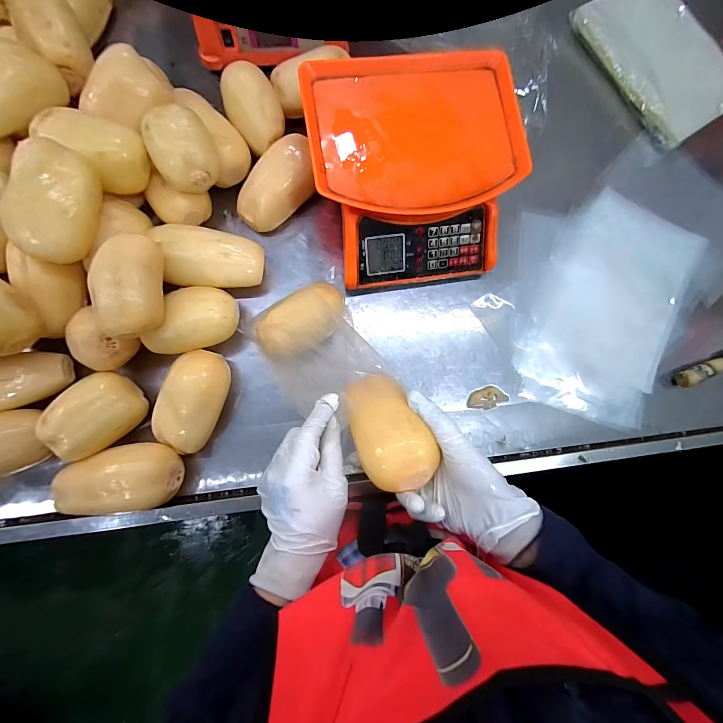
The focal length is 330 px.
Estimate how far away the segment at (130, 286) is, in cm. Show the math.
Opposite edges: (125, 234), (125, 338)
Actual span ≈ 12.6 cm
Apparent span = 338 − 234 = 104 px
Distance = focal length × actual span / apparent span = 330 × 12.6 / 104 = 40.0 cm
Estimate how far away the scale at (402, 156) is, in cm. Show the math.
Opposite edges: (415, 54), (415, 286)
Actual span ≈ 34.2 cm
Apparent span = 286 − 54 = 232 px
Distance = focal length × actual span / apparent span = 330 × 34.2 / 232 = 48.6 cm
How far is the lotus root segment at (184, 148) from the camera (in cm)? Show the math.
Opposite edges: (160, 105), (204, 192)
Actual span ≈ 13.1 cm
Apparent span = √((204 − 160)² + (192 − 105)²) = 97 px
Distance = focal length × actual span / apparent span = 330 × 13.1 / 97 = 44.6 cm
